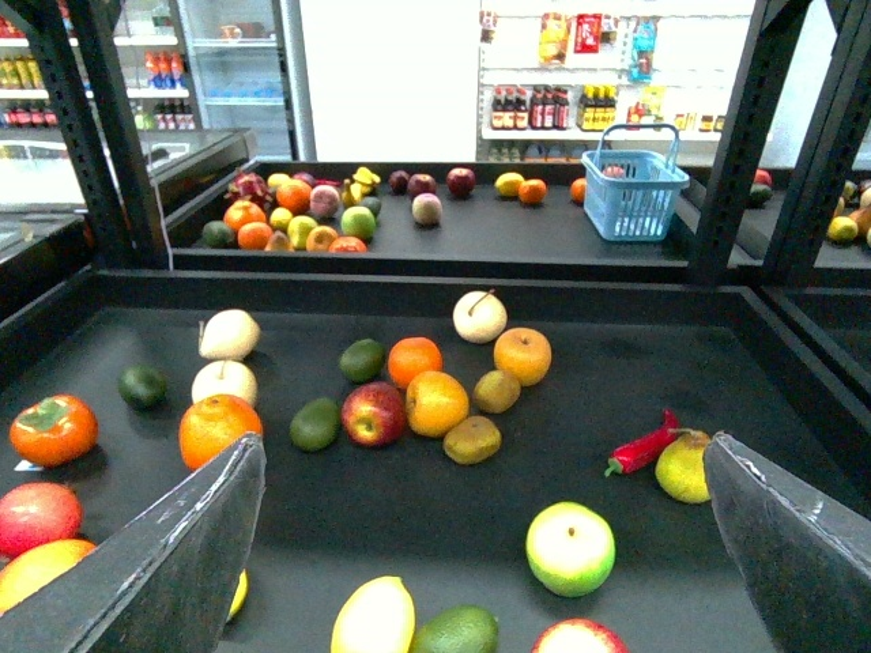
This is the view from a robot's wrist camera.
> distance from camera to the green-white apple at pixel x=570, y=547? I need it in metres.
About 0.497 m.
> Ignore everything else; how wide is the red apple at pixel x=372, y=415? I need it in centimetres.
About 7.9 cm.
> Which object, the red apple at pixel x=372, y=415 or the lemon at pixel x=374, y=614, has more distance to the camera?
The red apple.
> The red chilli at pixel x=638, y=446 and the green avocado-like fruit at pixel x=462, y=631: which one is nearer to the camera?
The green avocado-like fruit.
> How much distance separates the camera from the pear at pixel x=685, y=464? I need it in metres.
About 0.592 m.
